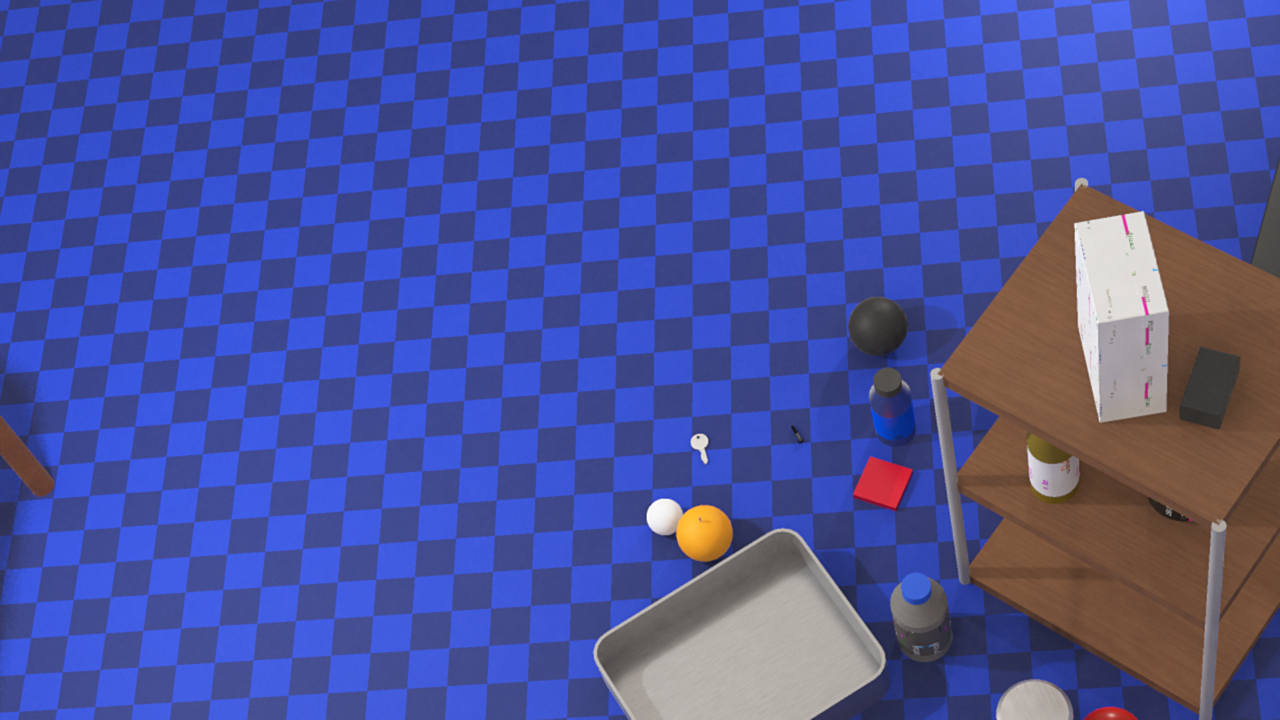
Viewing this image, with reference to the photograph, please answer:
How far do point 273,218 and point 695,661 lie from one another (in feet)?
2.701

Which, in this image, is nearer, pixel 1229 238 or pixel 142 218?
pixel 1229 238

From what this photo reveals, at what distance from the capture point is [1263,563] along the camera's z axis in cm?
243.2

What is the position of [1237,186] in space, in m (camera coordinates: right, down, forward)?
(0.683, -0.198, 2.692)

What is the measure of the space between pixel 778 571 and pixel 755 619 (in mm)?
61

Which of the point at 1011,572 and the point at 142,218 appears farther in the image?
the point at 142,218

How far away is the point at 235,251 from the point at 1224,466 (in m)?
1.341

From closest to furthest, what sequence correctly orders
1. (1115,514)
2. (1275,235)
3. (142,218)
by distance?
(1115,514), (1275,235), (142,218)

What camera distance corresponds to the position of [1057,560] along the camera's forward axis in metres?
2.475

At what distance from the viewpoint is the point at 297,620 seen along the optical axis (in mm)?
2618

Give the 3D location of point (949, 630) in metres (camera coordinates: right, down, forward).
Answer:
(0.321, 0.280, 2.438)

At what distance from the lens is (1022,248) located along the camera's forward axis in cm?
270.0

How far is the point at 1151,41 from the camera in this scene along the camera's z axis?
2.818 metres

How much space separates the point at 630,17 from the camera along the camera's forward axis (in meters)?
2.979

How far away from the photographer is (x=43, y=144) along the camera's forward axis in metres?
3.043

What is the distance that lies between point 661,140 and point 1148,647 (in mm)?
880

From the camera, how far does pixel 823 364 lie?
266.8 centimetres
